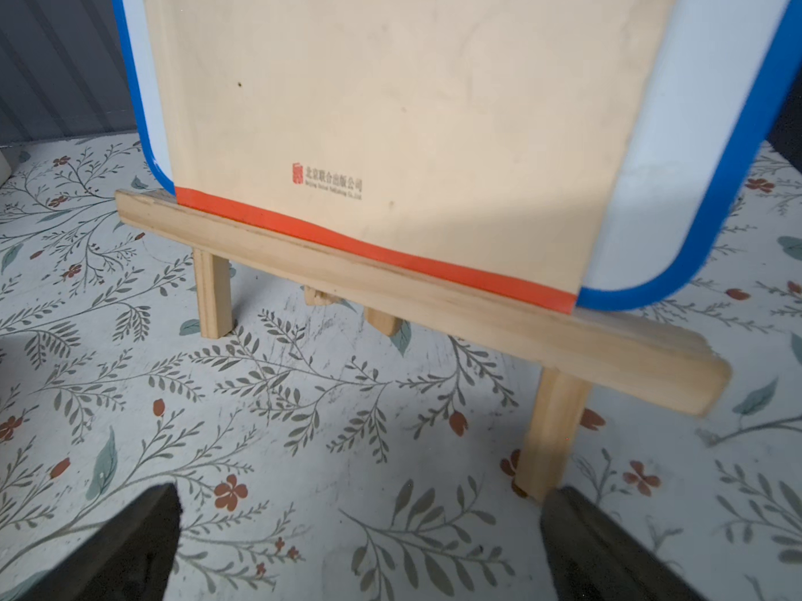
the wooden easel located at (425, 300) lateral displacement - 1.8 cm to the right
the wooden easel located at (425, 300) depth from viewpoint - 12.3 cm
